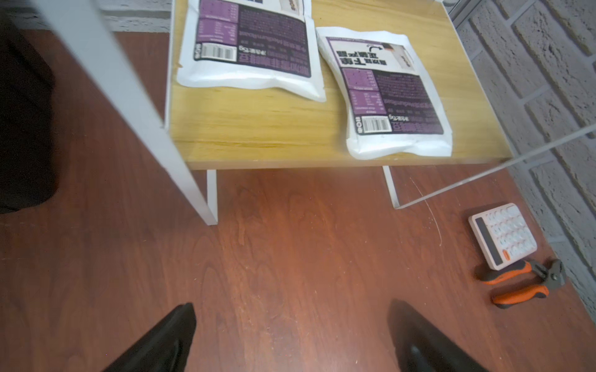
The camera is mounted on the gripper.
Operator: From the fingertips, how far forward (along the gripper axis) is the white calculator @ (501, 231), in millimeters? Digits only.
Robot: 230
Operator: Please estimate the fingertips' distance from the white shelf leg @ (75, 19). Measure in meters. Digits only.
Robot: 0.110
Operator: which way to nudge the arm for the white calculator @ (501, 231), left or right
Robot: right
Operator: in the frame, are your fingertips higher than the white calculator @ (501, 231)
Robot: no
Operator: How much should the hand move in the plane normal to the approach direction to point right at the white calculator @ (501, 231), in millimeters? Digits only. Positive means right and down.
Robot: (362, 134)
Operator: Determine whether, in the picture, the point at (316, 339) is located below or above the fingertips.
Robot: below
